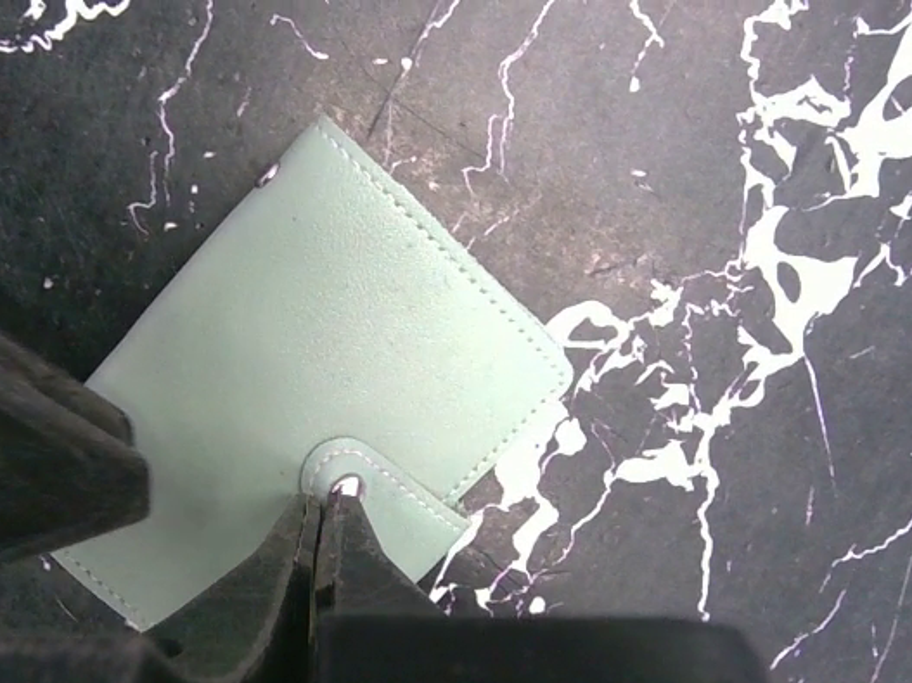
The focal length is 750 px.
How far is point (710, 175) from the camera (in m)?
0.161
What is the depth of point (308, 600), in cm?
9.3
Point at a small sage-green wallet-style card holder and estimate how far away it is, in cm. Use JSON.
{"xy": [331, 355], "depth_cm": 15.4}
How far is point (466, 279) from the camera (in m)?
0.159
